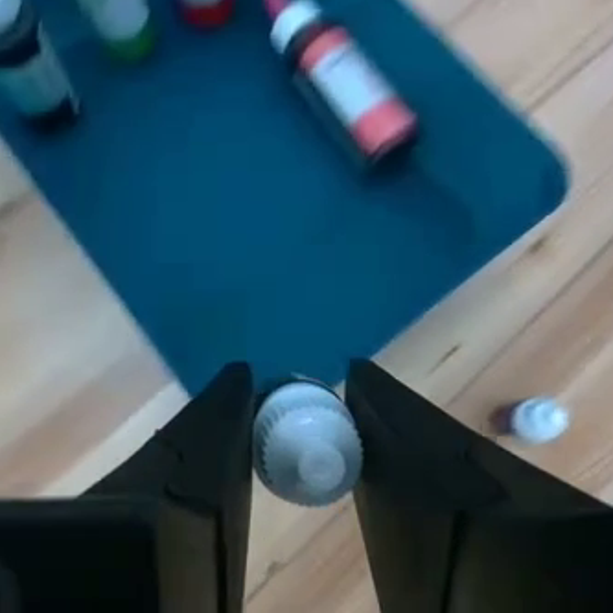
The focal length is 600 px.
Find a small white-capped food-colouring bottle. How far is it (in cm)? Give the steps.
Position in the image: (304, 446)
Endpoints: (307, 380), (307, 505)
Span in pixels = 505 − 380 = 125 px
Physical span ≈ 1.9 cm
Depth = focal length × physical span ÷ span in pixels = 600 × 1.9 ÷ 125 = 9.1 cm
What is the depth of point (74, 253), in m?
0.309
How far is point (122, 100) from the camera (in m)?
0.332
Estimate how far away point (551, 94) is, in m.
0.338
